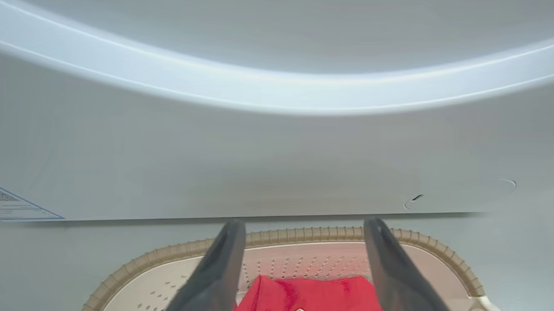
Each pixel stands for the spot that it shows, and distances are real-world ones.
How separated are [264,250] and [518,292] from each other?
0.326 meters

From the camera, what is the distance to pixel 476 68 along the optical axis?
5.79 inches

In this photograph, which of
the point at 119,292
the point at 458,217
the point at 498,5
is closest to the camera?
the point at 498,5

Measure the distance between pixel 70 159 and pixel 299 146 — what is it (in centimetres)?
14.6

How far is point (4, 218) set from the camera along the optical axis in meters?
0.300

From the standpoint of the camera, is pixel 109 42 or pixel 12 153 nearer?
pixel 109 42

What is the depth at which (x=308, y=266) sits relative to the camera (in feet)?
0.751

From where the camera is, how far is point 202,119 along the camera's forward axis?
16.4 centimetres

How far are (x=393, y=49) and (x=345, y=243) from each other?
0.123 m

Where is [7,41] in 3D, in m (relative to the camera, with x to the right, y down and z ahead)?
(-0.098, -0.042, 0.114)

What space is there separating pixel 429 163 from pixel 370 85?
0.350 feet

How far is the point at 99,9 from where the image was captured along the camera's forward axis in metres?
0.122

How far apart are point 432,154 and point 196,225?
0.241 meters

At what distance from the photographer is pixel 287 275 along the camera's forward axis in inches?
9.51

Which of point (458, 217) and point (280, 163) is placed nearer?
point (280, 163)

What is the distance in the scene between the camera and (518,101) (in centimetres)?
16.2

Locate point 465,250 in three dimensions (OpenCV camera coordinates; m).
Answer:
(0.222, 0.113, 0.331)

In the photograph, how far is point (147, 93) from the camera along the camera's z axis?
144 mm

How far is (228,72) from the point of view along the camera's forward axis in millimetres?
148

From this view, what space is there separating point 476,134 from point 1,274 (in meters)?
0.437

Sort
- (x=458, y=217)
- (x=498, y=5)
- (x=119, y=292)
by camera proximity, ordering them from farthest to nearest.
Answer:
(x=458, y=217) > (x=119, y=292) > (x=498, y=5)

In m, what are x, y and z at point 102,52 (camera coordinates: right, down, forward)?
(-0.072, -0.042, 0.130)
